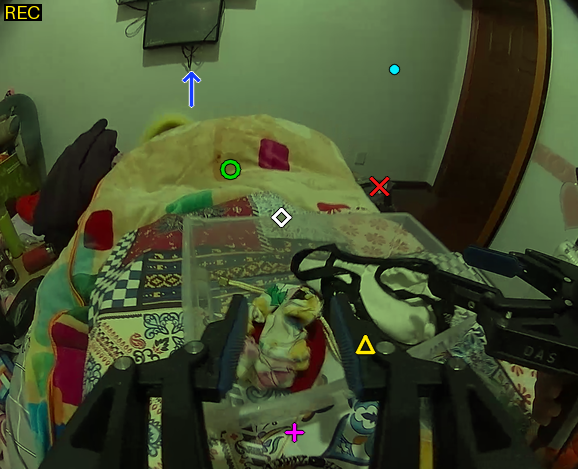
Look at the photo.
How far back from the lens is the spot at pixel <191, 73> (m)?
around 1.043 m

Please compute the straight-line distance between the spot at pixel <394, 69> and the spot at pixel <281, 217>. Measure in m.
around 1.738 m

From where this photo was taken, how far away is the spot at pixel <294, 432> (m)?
around 0.134 m

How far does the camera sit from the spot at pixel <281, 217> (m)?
around 0.224 m

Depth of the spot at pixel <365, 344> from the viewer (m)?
around 0.080 m

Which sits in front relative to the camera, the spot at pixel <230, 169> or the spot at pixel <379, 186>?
the spot at pixel <230, 169>

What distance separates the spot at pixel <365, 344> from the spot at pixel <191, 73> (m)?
around 1.429 m

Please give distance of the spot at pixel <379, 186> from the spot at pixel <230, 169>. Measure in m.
around 1.071 m

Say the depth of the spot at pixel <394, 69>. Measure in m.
around 1.320 m

